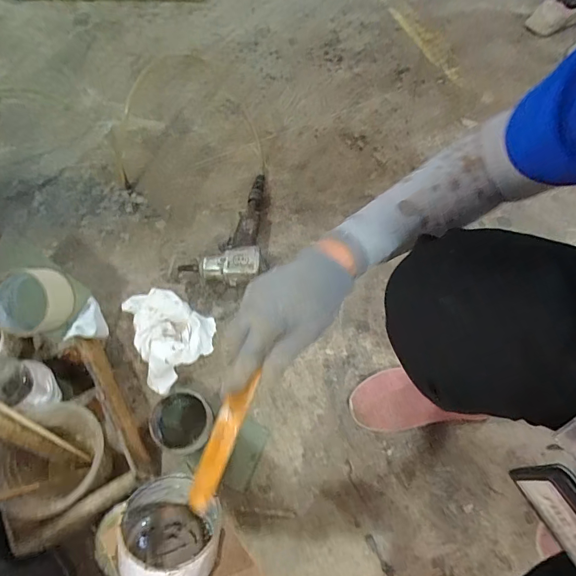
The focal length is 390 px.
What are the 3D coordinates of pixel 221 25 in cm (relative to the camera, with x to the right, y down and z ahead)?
(-18.9, -74.6, 110.5)

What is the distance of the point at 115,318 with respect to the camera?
2.171 feet

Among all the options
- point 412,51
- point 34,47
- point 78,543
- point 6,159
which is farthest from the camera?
point 412,51

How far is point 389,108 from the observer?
99.3 centimetres

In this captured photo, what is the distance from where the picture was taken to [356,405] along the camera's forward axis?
0.593 m

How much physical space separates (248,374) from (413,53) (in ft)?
3.871

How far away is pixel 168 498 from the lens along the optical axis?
37.0 centimetres

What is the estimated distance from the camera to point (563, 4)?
1.166 m

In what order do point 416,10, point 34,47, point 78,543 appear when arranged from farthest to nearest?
point 416,10
point 34,47
point 78,543

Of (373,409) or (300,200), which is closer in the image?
(373,409)

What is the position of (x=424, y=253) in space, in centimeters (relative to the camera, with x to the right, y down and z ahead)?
(11.4, -2.9, 32.5)

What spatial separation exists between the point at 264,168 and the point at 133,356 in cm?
46.7

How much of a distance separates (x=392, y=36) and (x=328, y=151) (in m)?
0.583

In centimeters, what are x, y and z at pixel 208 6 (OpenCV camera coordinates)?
(-23.2, -82.8, 114.1)

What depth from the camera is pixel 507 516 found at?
1.853ft

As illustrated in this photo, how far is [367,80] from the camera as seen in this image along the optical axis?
3.439 feet

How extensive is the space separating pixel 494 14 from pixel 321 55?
26.22 inches

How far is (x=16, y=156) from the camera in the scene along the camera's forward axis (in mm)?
803

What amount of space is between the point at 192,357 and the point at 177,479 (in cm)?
27.4

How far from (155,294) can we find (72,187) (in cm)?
33.0

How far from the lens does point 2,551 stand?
43.7 cm

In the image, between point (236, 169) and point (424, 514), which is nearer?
point (424, 514)

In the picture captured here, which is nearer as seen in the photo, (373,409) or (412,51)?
(373,409)
